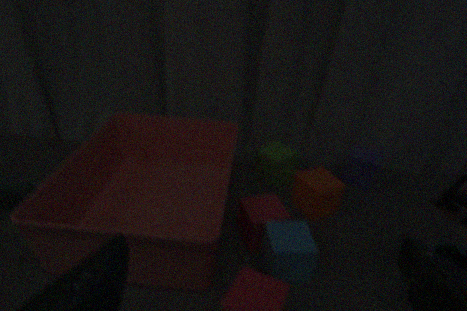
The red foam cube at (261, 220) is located 13.8 in from the end effector's fingertips.
